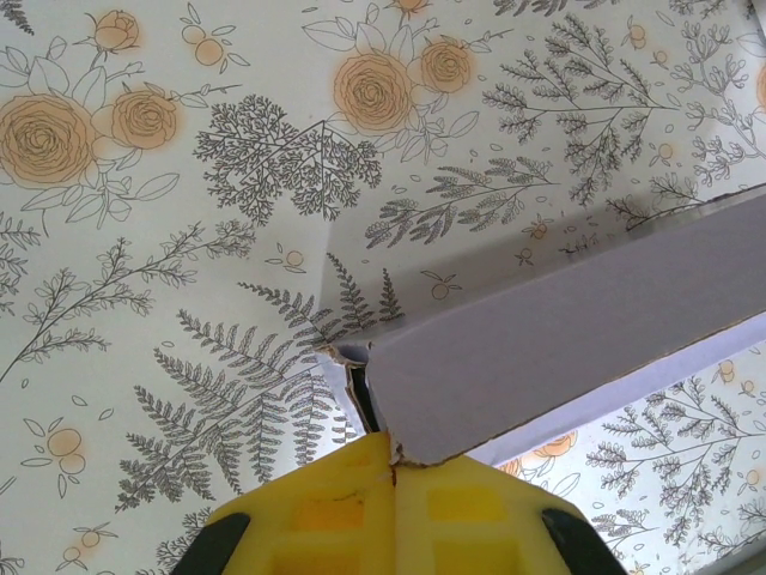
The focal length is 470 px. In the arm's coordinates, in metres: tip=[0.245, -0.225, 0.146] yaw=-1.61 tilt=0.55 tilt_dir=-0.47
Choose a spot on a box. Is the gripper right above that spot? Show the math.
Box: at (496, 374)
Where the gripper would land: (325, 374)
Gap right in the image: about 0.017 m
Gap up in the image: about 0.018 m
Image right, in the arm's axes = (cos(yaw), sin(yaw)) = (cos(-1.61), sin(-1.61)) = (-0.039, -0.999)
Image up, in the arm's axes = (-sin(yaw), cos(yaw)) = (0.999, -0.039)
Move = gap right * image right + gap up * image up = 0.017 * (-0.039, -0.999) + 0.018 * (0.999, -0.039) = (0.017, -0.018) m
Target = tip + move = (0.245, -0.225) + (0.017, -0.018) = (0.262, -0.243) m
Length of the move = sqrt(0.017^2 + (-0.018)^2) = 0.025 m
Lined up (within 0.02 m)? 0.025 >= 0.02, so no
